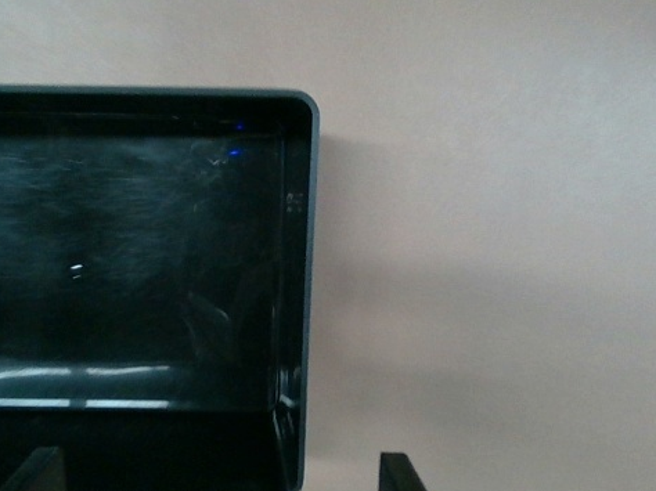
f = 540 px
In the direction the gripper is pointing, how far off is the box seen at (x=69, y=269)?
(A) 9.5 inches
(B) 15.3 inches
A
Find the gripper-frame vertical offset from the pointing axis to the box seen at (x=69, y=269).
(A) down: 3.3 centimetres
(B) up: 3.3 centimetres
B
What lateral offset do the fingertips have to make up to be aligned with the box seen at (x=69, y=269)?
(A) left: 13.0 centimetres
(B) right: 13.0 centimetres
A
